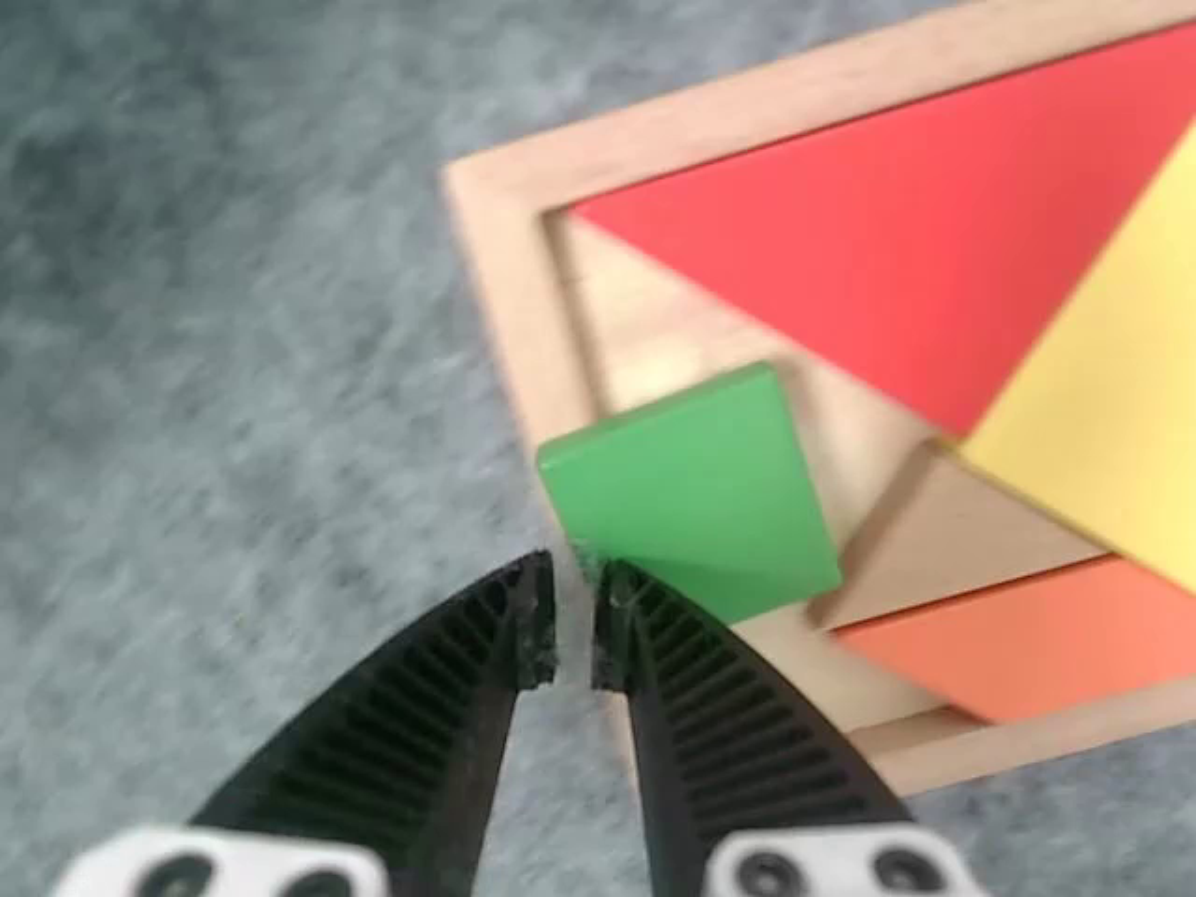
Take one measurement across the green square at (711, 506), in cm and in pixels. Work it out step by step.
Real size ≈ 3.6 cm
Endpoints: (579, 554), (806, 472)
Size in the image = √((806 - 579)² + (554 - 472)²) = 241 px
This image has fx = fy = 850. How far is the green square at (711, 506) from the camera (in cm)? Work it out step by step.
Depth = focal length × real size / size in the image = 850 × 3.6 / 241 = 12.7 cm
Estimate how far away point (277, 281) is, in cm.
12.5
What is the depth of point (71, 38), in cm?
11.4
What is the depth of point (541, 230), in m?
0.118
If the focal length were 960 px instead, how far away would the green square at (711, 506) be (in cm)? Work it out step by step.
Depth = focal length × real size / size in the image = 960 × 3.6 / 241 = 14.3 cm
